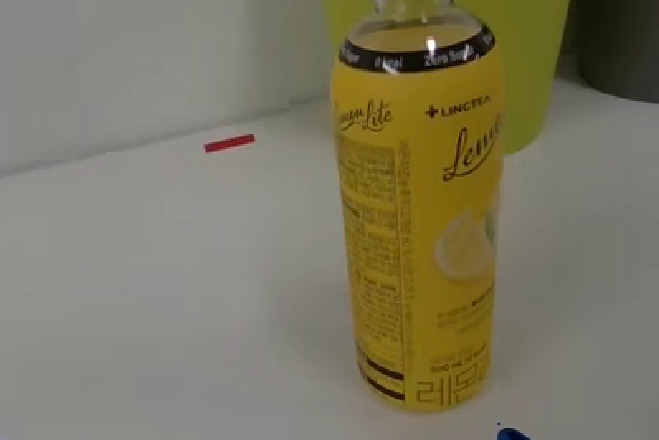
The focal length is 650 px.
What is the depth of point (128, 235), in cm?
48.8
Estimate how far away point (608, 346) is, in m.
0.32
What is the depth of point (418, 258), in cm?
25.1
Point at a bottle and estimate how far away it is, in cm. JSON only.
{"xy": [418, 106], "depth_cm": 21.4}
